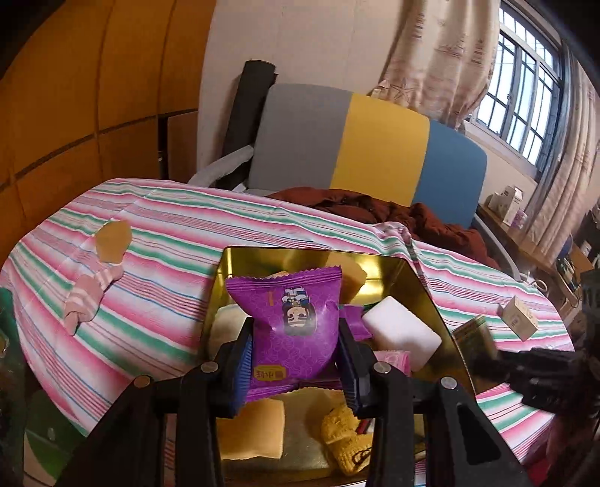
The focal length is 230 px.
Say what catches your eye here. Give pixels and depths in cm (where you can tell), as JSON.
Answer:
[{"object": "small tan box", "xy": [519, 318]}, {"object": "open gold metal tin", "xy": [424, 285]}, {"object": "white rectangular block", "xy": [401, 330], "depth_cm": 23.3}, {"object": "purple foil snack packet", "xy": [294, 318], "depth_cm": 9.9}, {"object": "yellow sponge-like slab", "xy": [255, 427], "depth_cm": 14.8}]

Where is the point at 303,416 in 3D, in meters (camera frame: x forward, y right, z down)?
(0.185, 0.008, 0.149)

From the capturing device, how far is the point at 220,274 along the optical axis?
0.269 m

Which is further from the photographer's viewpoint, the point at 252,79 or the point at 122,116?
the point at 252,79

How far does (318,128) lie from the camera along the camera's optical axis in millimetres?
832

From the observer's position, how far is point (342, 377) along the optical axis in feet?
0.291

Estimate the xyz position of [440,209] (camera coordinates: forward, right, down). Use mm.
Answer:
(866, 648, -233)

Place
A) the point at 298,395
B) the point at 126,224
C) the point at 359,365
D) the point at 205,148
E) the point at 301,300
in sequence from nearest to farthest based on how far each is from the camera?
1. the point at 359,365
2. the point at 301,300
3. the point at 298,395
4. the point at 126,224
5. the point at 205,148

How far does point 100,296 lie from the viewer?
0.228m

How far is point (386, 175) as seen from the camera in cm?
85.9

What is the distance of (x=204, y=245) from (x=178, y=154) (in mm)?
994

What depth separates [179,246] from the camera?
1.132ft

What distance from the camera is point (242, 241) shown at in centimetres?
37.9

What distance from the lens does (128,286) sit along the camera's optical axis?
0.863 ft

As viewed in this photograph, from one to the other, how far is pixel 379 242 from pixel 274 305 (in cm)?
40.4

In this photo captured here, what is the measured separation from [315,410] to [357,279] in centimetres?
15.2

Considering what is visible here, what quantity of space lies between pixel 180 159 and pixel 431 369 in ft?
4.435

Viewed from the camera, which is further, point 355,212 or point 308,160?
point 308,160
